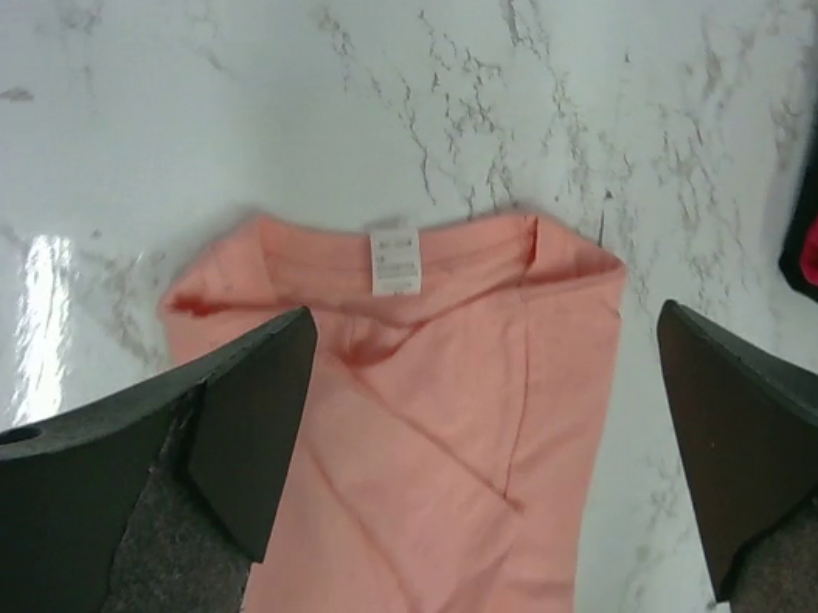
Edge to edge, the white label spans 24mm.
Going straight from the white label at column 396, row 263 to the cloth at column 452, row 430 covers 104mm.
